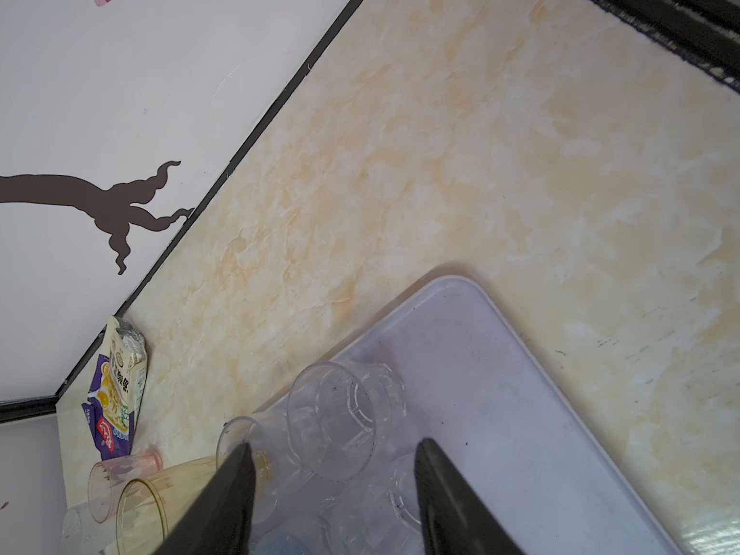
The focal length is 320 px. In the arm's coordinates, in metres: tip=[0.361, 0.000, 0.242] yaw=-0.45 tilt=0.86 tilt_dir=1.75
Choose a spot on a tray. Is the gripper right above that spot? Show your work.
Tray: pixel (486, 401)
Spot straight below the gripper: (479, 380)
Gap right in the image ≈ 0.003 m
Gap up in the image ≈ -0.016 m
Image right, in the arm's axes = (cos(yaw), sin(yaw)) = (cos(-0.45), sin(-0.45)) = (0.900, -0.435)
Image up, in the arm's axes = (-sin(yaw), cos(yaw)) = (0.435, 0.900)
Move = gap right × image right + gap up × image up = 0.003 × (0.900, -0.435) + (-0.016) × (0.435, 0.900) = (-0.004, -0.016) m
Goal = tip + move = (0.361, 0.000) + (-0.004, -0.016) = (0.357, -0.016) m
Length of the move = √((-0.004)² + (-0.016)²) = 0.016 m
Lined up (within 0.02 m)? 0.016 < 0.02, so yes
